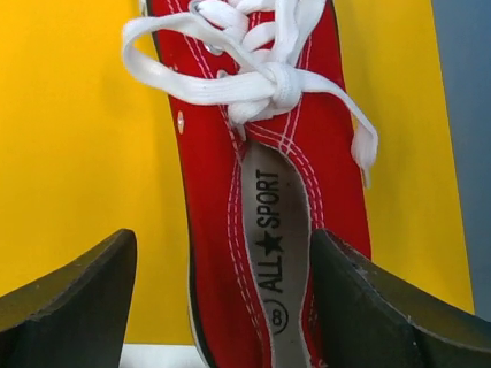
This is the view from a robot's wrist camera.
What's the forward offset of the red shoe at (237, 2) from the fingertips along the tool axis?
Still 8.7 cm.

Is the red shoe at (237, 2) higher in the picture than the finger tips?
Yes.

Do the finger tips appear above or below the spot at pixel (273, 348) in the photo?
In the photo, the finger tips are above the spot at pixel (273, 348).

